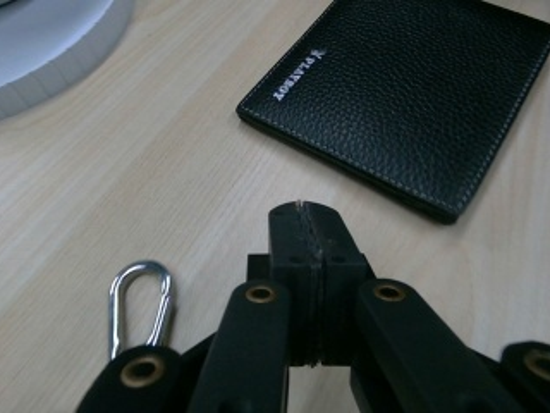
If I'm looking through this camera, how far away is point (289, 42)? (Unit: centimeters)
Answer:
20.1 centimeters
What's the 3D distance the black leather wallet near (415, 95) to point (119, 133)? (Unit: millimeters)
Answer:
134 millimeters
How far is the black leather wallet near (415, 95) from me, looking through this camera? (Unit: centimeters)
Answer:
16.2 centimeters
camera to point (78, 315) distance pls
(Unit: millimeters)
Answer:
132 millimeters
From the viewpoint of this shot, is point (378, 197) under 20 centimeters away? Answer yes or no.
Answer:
yes
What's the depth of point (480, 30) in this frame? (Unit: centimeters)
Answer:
18.1 centimeters
